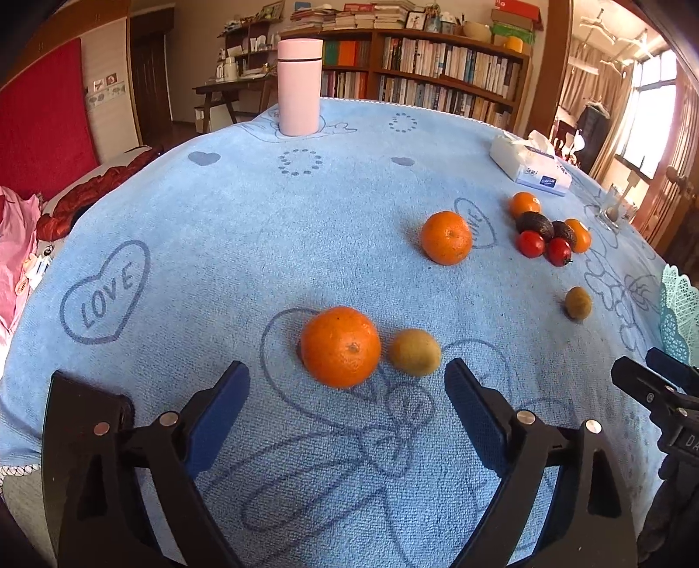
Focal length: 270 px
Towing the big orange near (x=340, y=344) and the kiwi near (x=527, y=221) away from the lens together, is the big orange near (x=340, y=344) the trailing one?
yes
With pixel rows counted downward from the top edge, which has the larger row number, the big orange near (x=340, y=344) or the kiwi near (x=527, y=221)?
the big orange
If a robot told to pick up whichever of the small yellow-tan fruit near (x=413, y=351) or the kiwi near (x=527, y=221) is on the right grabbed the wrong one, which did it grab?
the small yellow-tan fruit
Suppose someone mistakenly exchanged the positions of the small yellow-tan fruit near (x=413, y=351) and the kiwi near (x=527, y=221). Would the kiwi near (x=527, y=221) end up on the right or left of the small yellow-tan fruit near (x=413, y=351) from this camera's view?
left
